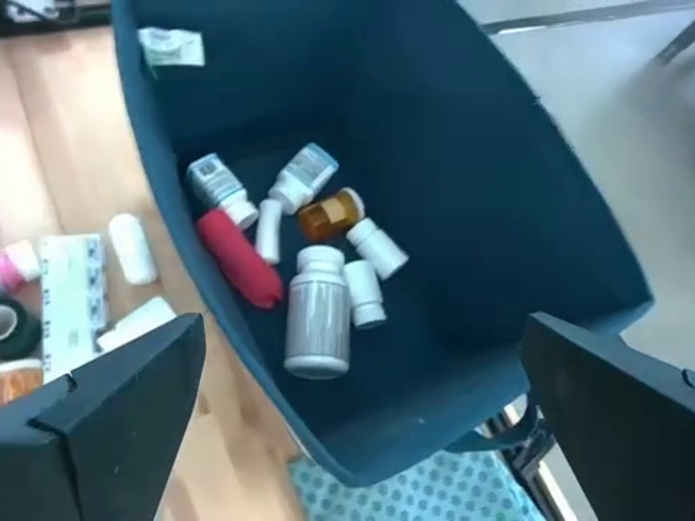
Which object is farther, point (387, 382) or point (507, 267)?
point (387, 382)

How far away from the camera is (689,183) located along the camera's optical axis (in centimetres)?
221.6

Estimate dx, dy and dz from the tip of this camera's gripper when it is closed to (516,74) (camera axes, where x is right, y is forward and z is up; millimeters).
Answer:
(137, 296, 177)

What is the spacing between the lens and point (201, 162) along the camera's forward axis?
51.3 cm

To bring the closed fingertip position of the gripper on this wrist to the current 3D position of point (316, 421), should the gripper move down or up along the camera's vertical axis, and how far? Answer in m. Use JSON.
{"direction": "down", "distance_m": 0.148}

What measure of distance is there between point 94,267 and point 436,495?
418mm

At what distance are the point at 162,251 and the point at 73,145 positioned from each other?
170 mm

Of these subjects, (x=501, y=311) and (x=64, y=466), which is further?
(x=501, y=311)

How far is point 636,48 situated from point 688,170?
2.546 ft

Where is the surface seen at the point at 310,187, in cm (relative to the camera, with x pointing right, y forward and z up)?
(-4.4, 55.3, 8.6)

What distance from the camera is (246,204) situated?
0.521m

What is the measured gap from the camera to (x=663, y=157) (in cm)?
224.4

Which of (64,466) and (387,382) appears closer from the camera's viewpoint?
(64,466)

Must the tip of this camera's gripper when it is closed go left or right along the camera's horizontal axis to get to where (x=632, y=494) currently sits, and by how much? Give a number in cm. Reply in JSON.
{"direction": "right", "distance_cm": 3.9}

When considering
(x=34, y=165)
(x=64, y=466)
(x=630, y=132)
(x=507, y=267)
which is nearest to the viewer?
(x=64, y=466)

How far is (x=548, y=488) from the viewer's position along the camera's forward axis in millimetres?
508

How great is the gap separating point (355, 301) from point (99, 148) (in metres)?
0.352

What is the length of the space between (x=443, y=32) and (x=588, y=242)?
234 millimetres

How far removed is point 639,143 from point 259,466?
2411 millimetres

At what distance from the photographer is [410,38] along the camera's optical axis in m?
0.474

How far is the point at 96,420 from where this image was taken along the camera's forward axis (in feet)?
0.206

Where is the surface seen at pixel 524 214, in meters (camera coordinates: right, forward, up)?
(0.156, 0.421, 0.040)

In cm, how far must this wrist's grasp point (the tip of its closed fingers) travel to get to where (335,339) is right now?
36.7

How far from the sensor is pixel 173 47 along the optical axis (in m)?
0.392

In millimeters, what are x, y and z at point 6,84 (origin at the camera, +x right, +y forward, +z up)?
(-408, 543, 210)

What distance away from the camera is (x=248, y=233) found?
1.781 ft

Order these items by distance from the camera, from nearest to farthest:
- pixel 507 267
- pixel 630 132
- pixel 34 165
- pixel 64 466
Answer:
1. pixel 64 466
2. pixel 507 267
3. pixel 34 165
4. pixel 630 132
